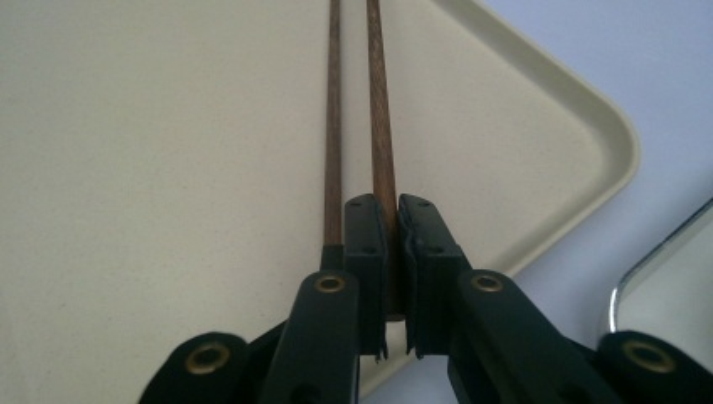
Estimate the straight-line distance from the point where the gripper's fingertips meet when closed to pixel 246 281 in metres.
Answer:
0.061

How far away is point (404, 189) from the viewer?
6.14 inches

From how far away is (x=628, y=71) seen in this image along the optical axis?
19.3 cm

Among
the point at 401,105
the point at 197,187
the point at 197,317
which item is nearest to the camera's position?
the point at 197,317

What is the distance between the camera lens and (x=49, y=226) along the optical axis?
14.7 centimetres

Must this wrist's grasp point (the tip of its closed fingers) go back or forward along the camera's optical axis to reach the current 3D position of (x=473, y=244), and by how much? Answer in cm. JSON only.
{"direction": "forward", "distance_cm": 3.2}

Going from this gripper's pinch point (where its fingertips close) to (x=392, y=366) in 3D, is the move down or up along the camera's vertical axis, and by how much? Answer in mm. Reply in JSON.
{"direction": "down", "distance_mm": 46}

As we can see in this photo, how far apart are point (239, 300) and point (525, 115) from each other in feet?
0.497

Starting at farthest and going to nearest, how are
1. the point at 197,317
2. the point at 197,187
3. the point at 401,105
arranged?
the point at 401,105 > the point at 197,187 > the point at 197,317

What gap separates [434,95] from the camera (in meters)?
0.180

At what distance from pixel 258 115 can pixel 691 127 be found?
0.689 ft

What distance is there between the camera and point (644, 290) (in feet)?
0.454

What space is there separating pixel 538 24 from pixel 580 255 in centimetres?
14.0

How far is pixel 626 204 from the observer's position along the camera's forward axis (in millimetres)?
157

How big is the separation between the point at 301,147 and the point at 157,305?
3.36 inches

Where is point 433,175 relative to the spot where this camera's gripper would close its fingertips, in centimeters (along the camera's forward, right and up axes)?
(4.7, 2.5, 1.8)

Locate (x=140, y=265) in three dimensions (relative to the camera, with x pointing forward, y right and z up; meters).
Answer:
(0.140, -0.083, -0.024)

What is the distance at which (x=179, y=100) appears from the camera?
178mm

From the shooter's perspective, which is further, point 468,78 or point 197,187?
point 468,78

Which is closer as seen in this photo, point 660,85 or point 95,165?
point 95,165

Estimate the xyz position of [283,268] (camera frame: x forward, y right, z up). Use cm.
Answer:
(14.0, -2.8, -2.5)

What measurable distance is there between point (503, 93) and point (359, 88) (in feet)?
0.235

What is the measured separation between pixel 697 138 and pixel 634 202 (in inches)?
2.13

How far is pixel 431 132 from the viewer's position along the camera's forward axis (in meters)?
0.170

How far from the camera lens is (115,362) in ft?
0.407

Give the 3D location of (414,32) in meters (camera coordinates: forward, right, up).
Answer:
(0.201, 0.032, 0.093)
